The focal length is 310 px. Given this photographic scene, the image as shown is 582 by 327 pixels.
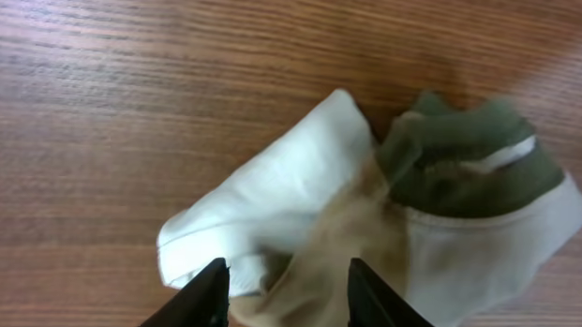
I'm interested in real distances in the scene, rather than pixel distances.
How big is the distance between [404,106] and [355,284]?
99 mm

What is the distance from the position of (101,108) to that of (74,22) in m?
0.034

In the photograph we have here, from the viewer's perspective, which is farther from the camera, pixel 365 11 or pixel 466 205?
pixel 466 205

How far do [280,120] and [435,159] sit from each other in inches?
3.29

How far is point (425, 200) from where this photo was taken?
0.535ft

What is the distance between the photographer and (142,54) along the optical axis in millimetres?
126

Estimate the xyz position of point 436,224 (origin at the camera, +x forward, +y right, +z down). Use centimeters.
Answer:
(16.7, 8.0, 3.4)

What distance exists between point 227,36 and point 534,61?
0.155 meters

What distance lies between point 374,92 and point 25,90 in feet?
0.492

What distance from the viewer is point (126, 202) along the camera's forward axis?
0.464 feet

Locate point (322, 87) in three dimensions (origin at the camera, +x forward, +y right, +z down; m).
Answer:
(0.142, 0.015, -0.035)

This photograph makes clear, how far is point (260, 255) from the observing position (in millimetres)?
152

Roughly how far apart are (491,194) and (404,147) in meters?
0.063

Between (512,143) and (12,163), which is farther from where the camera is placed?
(512,143)

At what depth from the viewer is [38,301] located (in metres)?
0.148

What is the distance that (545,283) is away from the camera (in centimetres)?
20.2

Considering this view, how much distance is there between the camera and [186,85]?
13.2 centimetres

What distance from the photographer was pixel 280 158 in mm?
144

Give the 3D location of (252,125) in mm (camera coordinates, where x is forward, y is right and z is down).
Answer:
(141, -18, -18)

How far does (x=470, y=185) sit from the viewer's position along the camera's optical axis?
0.166 metres
